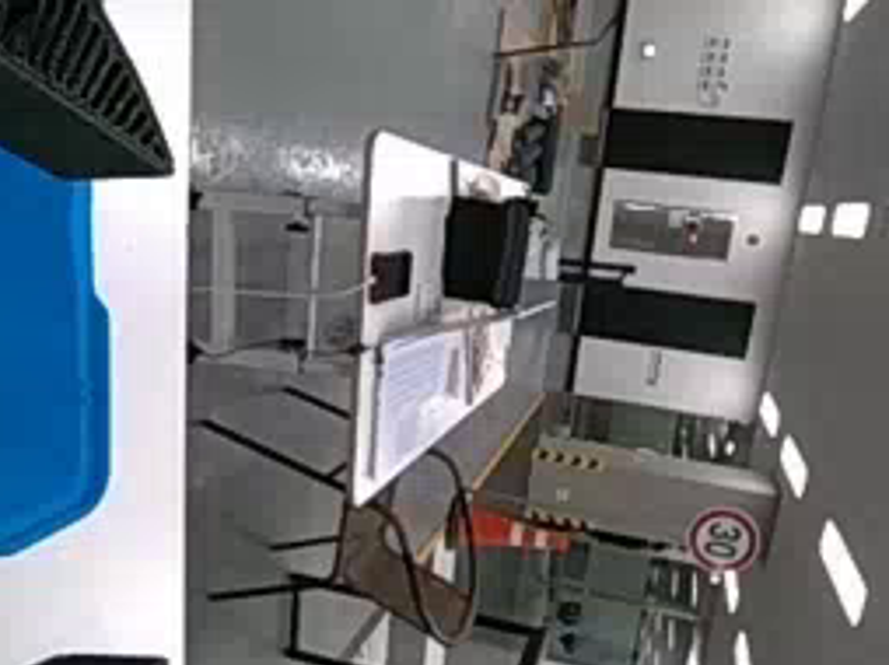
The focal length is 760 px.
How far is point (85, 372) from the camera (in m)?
0.42
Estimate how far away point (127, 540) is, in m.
0.59
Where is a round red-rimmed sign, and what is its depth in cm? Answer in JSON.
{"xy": [722, 540], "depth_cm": 493.0}
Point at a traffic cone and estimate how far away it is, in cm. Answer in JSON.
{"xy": [495, 530], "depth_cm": 490.5}
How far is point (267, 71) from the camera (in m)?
2.10
